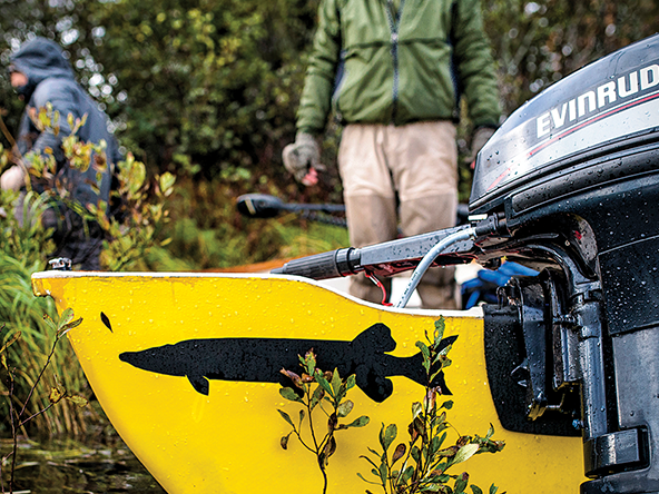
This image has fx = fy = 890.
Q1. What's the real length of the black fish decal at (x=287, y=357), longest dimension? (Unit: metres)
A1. 0.57 m

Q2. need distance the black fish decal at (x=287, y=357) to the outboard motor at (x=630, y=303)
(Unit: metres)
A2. 0.58 m

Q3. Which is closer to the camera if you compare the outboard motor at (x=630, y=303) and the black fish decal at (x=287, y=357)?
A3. the outboard motor

